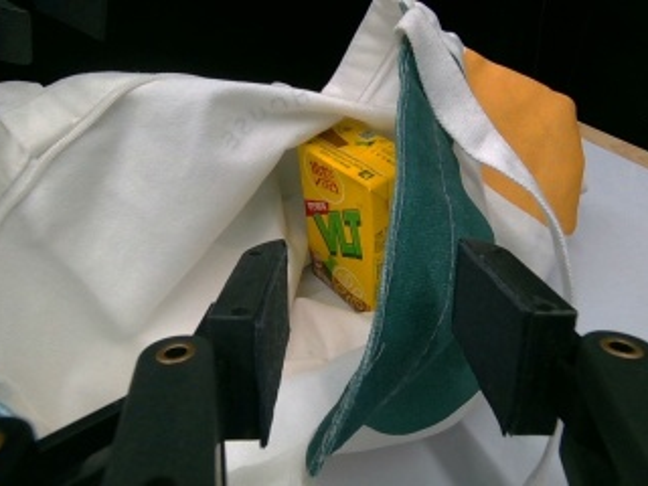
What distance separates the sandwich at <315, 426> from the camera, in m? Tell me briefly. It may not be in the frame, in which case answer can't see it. can't see it
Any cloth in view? yes
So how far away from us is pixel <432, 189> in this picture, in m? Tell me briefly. Approximately 0.12 metres.
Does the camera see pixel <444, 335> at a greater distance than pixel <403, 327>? yes
